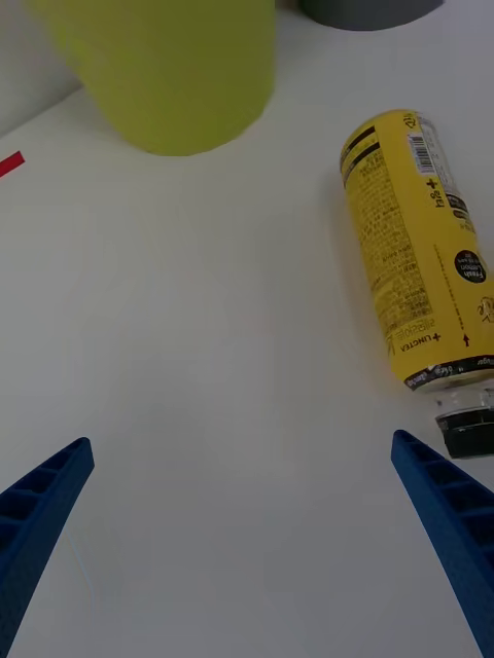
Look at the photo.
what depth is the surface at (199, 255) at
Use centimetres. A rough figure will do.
31 centimetres
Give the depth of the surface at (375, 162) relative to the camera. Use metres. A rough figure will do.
0.24 metres
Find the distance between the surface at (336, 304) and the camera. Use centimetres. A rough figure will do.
27 centimetres
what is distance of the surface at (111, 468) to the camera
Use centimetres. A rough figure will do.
26 centimetres
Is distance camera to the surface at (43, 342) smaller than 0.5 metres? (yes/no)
Yes
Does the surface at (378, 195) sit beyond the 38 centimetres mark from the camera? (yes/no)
No
